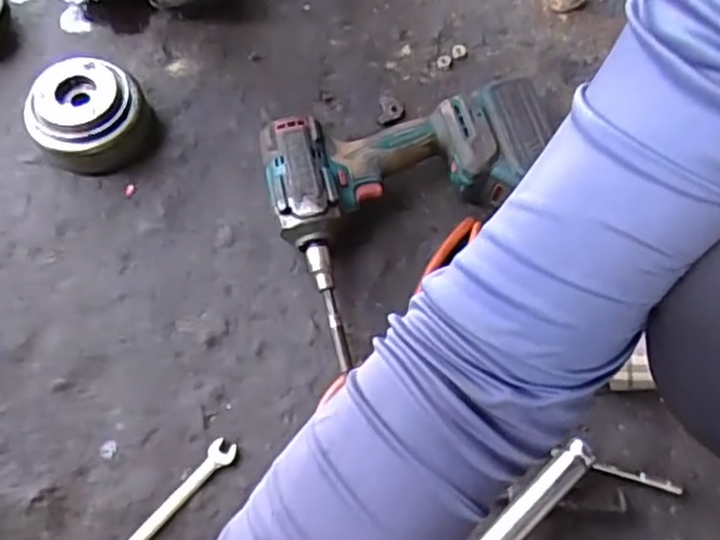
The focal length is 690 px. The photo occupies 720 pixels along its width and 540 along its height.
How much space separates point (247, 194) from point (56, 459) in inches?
11.16

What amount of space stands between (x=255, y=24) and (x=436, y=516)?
588mm

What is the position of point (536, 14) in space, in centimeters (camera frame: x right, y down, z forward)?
(19.6, -28.4, 76.6)

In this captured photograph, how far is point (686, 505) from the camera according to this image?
568mm

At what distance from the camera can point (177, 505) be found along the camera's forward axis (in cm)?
54.7

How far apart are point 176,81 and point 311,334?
0.305m

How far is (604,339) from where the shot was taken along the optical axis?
10.75 inches

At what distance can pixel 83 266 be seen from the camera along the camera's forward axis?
62.5cm

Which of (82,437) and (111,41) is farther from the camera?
(111,41)

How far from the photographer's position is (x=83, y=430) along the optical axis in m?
0.571

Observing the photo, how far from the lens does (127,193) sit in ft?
2.143

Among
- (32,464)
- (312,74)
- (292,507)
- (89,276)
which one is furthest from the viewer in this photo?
(312,74)

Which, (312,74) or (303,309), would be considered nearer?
(303,309)

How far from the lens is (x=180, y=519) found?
547 millimetres

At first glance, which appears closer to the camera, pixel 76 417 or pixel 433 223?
pixel 76 417

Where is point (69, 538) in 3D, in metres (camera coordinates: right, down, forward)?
(-0.228, 0.210, 0.539)

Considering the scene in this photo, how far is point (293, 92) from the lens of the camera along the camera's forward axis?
70.2 cm

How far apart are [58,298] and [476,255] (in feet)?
1.477

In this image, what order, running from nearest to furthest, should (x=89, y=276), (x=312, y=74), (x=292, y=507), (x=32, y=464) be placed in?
(x=292, y=507)
(x=32, y=464)
(x=89, y=276)
(x=312, y=74)

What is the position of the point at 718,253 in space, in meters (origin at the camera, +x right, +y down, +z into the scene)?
(0.130, -0.006, 0.248)

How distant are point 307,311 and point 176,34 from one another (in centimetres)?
34.1

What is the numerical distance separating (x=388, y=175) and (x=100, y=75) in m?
0.284

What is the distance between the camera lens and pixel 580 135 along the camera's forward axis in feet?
0.882
